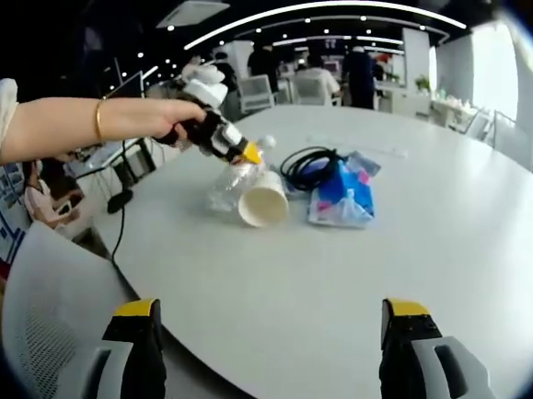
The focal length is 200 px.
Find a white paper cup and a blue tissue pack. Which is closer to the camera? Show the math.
White paper cup: at (262, 206), depth ≈ 28.7 cm
Blue tissue pack: at (342, 199), depth ≈ 24.9 cm
Compare the depths: 24.9 < 28.7
Answer: blue tissue pack
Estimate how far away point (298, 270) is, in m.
0.232
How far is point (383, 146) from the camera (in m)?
0.468
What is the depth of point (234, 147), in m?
0.285
